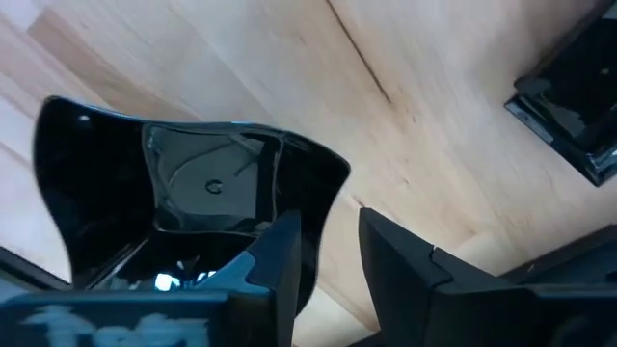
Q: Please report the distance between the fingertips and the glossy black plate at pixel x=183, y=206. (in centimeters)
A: ~5.7 centimeters.
